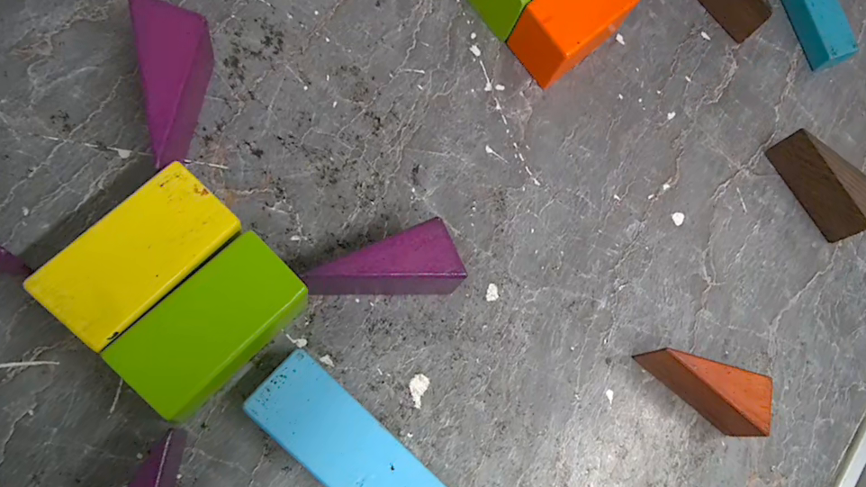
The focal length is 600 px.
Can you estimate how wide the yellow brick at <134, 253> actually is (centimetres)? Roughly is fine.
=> 3 centimetres
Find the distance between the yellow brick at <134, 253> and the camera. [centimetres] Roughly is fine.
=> 20 centimetres
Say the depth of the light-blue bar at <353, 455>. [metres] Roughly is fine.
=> 0.22 metres
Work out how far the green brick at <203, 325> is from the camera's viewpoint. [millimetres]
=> 201 millimetres
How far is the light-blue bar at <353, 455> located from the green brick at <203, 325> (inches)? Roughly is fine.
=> 3 inches
